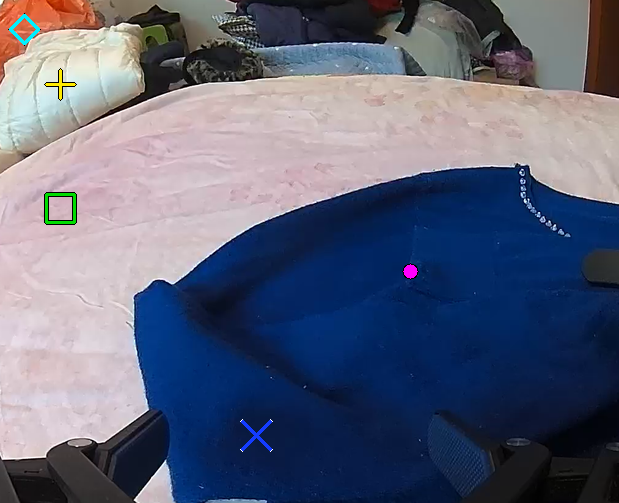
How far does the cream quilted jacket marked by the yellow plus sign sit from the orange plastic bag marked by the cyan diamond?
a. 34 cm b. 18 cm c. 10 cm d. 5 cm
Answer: a
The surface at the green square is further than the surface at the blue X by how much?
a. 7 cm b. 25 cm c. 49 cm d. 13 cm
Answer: b
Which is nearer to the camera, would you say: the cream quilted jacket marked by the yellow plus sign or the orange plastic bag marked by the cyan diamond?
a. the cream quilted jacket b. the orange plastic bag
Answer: a
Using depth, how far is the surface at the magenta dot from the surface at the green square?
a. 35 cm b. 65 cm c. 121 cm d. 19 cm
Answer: a
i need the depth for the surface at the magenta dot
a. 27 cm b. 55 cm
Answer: a
